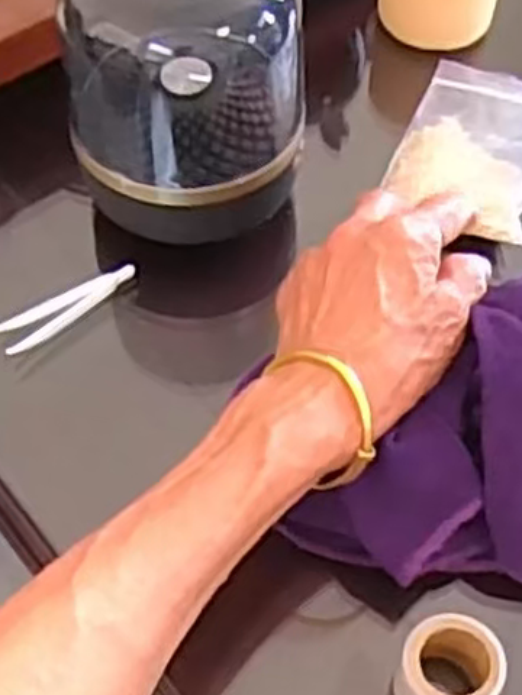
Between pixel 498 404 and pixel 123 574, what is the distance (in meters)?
0.154

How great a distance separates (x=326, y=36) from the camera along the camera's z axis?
710 mm

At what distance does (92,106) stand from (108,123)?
10mm

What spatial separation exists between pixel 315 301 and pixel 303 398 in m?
0.055

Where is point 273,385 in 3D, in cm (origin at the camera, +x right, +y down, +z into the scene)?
(0.5, 1.5, 37.3)

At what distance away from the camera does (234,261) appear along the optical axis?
49.7 cm

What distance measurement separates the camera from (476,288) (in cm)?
41.8

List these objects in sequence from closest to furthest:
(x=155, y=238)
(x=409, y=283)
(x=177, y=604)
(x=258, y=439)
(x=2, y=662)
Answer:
(x=2, y=662) → (x=177, y=604) → (x=258, y=439) → (x=409, y=283) → (x=155, y=238)

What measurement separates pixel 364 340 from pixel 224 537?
9.6cm

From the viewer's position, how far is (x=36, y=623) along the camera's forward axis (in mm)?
292

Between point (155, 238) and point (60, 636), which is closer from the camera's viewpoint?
point (60, 636)

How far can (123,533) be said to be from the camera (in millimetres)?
319

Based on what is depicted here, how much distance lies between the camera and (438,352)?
0.387 m

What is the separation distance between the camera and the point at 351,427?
0.358 metres

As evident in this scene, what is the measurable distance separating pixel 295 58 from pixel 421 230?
0.103 meters

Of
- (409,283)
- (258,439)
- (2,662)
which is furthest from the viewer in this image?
(409,283)

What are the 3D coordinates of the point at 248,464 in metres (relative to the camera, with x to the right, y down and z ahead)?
(-0.004, 0.040, 0.337)

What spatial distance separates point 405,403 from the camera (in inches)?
14.72

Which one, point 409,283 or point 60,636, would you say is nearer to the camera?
point 60,636

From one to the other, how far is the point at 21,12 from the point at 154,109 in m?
0.110

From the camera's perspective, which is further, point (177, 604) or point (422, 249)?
point (422, 249)

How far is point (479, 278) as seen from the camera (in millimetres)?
425

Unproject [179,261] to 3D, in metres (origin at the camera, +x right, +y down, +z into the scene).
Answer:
(-0.040, -0.041, 0.490)
